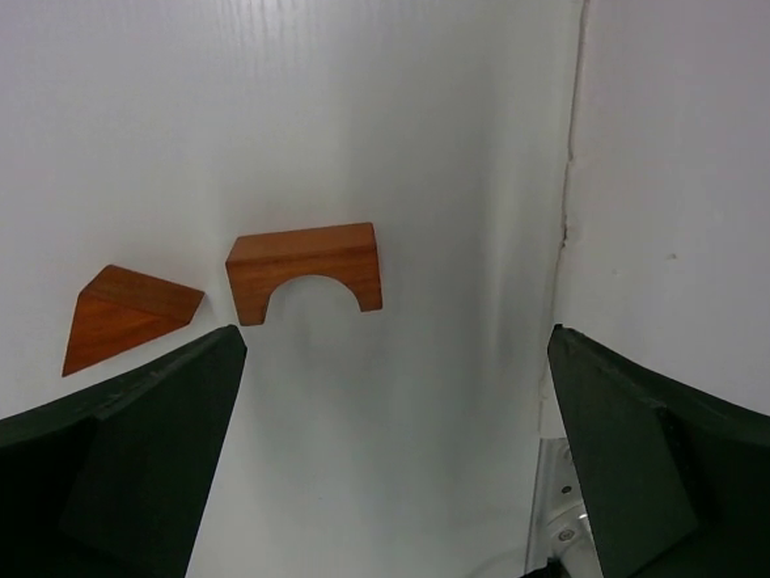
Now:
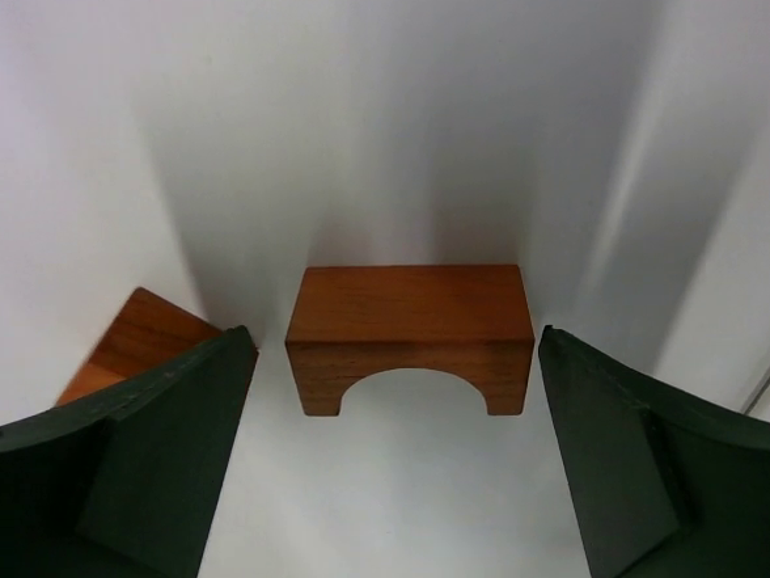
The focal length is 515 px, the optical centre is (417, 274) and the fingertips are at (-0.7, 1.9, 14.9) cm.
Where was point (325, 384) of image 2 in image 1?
[253, 295]
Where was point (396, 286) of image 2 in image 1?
[296, 237]
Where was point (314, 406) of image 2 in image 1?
[247, 316]
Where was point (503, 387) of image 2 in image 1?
[365, 284]
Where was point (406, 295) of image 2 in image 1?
[302, 240]
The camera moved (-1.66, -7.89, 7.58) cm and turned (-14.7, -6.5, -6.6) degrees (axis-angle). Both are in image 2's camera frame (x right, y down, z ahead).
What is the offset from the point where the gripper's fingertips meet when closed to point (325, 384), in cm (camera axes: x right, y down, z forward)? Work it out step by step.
Match in image 1: (253, 295)
Lens distortion: small
Without the rotation = (253, 295) rotated by (14.7, 6.5, 6.6) degrees = (318, 147)
Disparity in y = 147 − 384 = -237 px
Pixels from centre = 147 − 274 = -127 px
Depth = (focal length × move down − pixels from centre × move ahead) / disparity = (515 × (-7.89) − (-127) × 7.58) / (-237) = (-4063.35 − (-962.66)) / (-237) = -3100.69 / (-237) = 13.1 cm
Right of the camera = (x − centre x) × depth / focal length = (325 − 417) × 13.1 / 515 = -2.3 cm
Down from the camera = (y − centre y) × depth / focal length = (384 − 274) × 13.1 / 515 = 2.8 cm
Offset = (right, down, depth) − fingertips = (-2.3, 2.8, 13.1) − (-0.7, 1.9, 14.9) = (-1.6, 0.9, -1.8) cm
Would the fingertips close on that exact spot? yes
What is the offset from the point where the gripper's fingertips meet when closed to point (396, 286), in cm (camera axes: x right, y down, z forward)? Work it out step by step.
Match in image 1: (296, 237)
Lens distortion: small
Without the rotation = (296, 237) rotated by (14.7, 6.5, 6.6) degrees = (364, 90)
Disparity in y = 90 − 286 = -196 px
Pixels from centre = 90 − 274 = -184 px
Depth = (focal length × move down − pixels from centre × move ahead) / disparity = (515 × (-7.89) − (-184) × 7.58) / (-196) = (-4063.35 − (-1394.72)) / (-196) = -2668.63 / (-196) = 13.6 cm
Right of the camera = (x − centre x) × depth / focal length = (396 − 417) × 13.6 / 515 = -0.6 cm
Down from the camera = (y − centre y) × depth / focal length = (286 − 274) × 13.6 / 515 = 0.3 cm
Offset = (right, down, depth) − fingertips = (-0.6, 0.3, 13.6) − (-0.7, 1.9, 14.9) = (0.1, -1.6, -1.3) cm
Would the fingertips close on that exact spot? no
